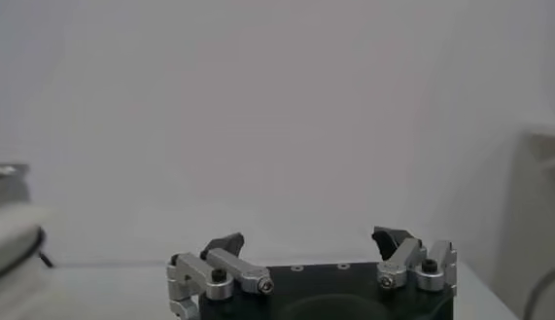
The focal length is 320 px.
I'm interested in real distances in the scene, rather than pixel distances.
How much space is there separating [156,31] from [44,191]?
0.353 meters

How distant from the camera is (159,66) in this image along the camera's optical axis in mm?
523

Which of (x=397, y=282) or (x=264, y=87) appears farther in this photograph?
(x=264, y=87)

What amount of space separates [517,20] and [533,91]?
10.9cm

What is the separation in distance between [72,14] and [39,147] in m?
0.233

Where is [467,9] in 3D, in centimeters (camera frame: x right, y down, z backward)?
(28.0, -22.3, -45.8)

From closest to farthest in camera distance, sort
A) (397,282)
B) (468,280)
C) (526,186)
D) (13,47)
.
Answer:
(397,282) → (468,280) → (526,186) → (13,47)

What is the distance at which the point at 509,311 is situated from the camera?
37.9 cm

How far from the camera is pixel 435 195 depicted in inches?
20.55

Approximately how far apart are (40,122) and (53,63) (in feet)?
0.339

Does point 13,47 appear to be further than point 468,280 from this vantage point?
Yes

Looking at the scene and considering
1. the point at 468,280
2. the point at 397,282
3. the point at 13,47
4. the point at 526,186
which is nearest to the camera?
the point at 397,282

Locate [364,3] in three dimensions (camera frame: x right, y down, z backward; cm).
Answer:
(12.9, -23.3, -47.1)

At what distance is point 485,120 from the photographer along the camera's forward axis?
0.488 meters

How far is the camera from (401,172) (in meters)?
0.519

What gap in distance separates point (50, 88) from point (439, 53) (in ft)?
2.078

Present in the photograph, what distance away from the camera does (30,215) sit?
25.7 cm

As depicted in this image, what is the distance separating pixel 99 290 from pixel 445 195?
1.915ft

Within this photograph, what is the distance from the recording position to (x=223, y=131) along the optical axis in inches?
21.02

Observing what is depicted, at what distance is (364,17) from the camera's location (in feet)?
1.559

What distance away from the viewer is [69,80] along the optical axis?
0.544 metres

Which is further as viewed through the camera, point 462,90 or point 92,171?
point 92,171

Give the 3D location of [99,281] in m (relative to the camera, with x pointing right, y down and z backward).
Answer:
(-0.299, 0.204, -0.547)
